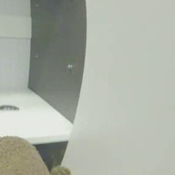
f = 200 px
Please tell me the depth of the white shelf at column 9, row 128 as seen from the camera.

Roughly 28.6 cm from the viewpoint.

What's the camera depth reading for pixel column 115, row 25?

It's roughly 24.6 cm from the lens.

Does the camera see pixel column 108, row 39 at a greater distance than pixel column 145, row 125? (yes/no)

Yes.

Which one is deeper in the image, pixel column 18, row 133 or pixel column 47, row 88?

It would be pixel column 47, row 88.

